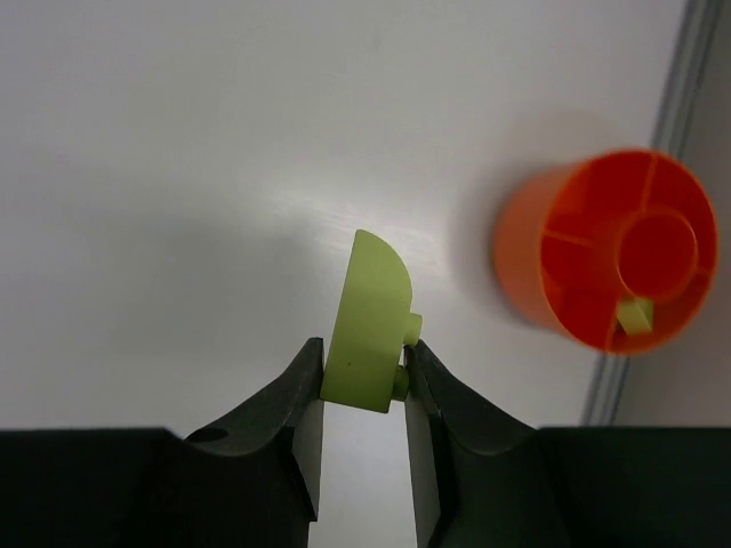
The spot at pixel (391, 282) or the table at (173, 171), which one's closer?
spot at pixel (391, 282)
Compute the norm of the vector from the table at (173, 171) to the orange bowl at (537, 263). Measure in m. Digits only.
0.281
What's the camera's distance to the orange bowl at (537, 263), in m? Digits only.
0.307
